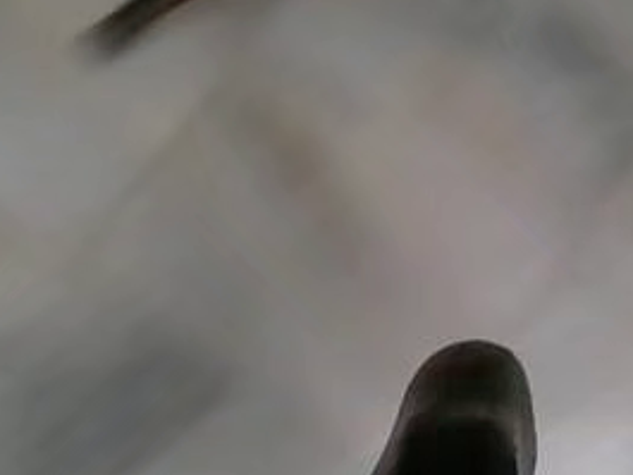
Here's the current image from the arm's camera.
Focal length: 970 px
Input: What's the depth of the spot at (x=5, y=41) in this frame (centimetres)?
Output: 83.3 centimetres
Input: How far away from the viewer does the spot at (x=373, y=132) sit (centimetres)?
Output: 74.9 centimetres
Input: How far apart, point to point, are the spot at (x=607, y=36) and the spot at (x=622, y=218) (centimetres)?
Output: 15.3 centimetres
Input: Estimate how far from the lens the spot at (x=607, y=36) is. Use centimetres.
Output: 75.0 centimetres
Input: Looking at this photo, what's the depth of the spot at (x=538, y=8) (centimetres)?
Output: 76.5 centimetres
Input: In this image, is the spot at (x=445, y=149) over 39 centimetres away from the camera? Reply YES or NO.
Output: YES
